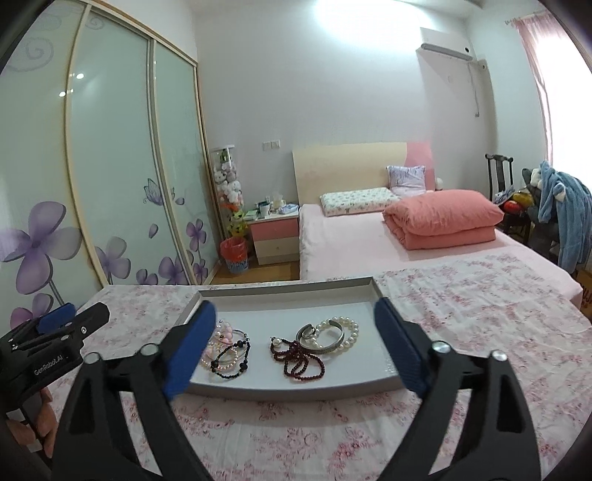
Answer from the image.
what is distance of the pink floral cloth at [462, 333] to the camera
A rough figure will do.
About 24 centimetres.
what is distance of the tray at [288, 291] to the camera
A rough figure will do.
About 39 centimetres.
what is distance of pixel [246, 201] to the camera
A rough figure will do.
About 231 centimetres.
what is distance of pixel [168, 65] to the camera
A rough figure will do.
About 129 centimetres.
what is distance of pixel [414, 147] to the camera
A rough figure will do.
About 200 centimetres.
